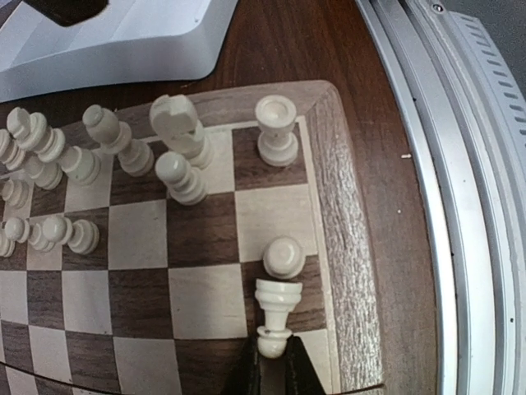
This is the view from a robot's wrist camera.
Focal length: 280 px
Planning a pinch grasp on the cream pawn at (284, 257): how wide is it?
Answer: 1.4 cm wide.
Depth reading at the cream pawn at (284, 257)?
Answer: Around 8.9 cm.
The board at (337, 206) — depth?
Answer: That's 11.1 cm.
